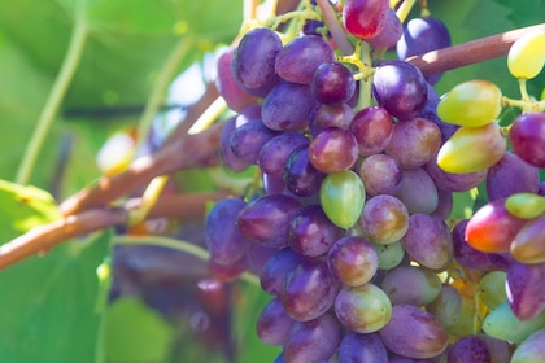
Operator: Estimate how far from the lens the purple grape seen at (414, 333) is. Use centimetres. Answer in JSON.
Robot: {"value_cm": 50.0}
Operator: Less than 45 cm from the camera: is that where point (7, 323) is? Answer in JSON.
Robot: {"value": false}
Operator: Calculate the distance from the green grape seen at (513, 324) to the purple grape seen at (414, 333). Use centimetres. Answer in JSON.
Robot: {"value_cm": 3.4}
